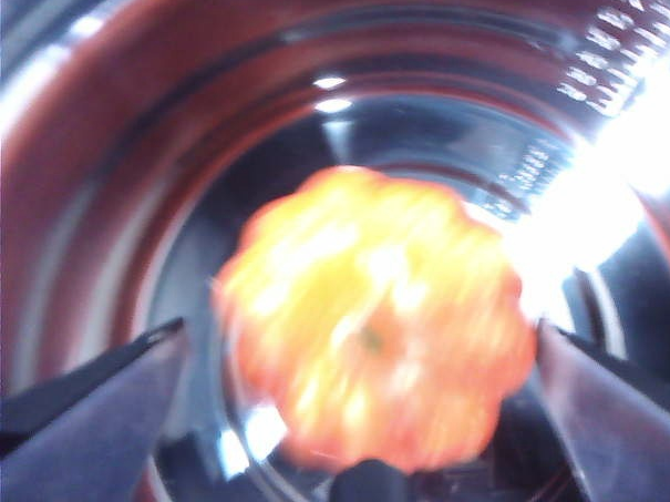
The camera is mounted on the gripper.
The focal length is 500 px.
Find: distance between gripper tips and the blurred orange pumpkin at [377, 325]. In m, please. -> approx 0.022 meters
